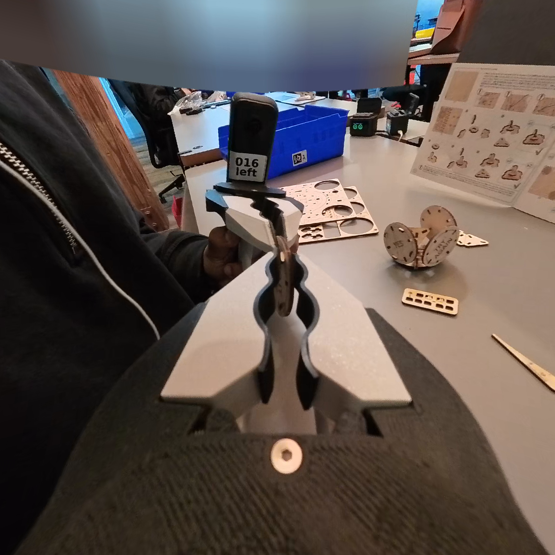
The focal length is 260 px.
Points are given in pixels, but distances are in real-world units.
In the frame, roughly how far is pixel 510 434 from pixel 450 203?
0.362 metres

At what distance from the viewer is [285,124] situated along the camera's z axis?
765 millimetres

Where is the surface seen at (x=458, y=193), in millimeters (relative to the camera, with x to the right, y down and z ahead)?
(322, -151, 445)

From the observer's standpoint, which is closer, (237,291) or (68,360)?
(237,291)

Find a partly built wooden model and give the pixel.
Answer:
(419, 245)

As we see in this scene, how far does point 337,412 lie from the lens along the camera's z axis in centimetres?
7.0

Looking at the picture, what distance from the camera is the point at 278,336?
28.2 centimetres

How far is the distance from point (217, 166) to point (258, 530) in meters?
0.849

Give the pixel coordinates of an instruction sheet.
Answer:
(512,137)

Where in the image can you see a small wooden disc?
[285,289]

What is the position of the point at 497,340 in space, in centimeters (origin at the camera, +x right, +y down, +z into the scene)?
(20.6, 5.8, 23.2)

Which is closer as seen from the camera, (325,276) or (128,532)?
(128,532)

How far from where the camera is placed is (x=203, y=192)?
639mm

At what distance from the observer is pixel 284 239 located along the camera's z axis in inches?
6.44

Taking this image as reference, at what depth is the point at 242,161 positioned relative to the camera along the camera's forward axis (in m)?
0.272

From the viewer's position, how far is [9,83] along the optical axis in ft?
0.576

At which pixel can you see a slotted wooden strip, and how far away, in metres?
(429, 301), 0.277 metres

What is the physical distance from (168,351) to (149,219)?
83.05 inches

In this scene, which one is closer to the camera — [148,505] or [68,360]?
[148,505]

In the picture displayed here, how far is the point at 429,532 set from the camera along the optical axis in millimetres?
40

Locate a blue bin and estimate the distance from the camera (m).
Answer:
[306,137], 0.605 m

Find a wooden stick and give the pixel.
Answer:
(529, 363)

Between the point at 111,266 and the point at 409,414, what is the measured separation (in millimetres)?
240
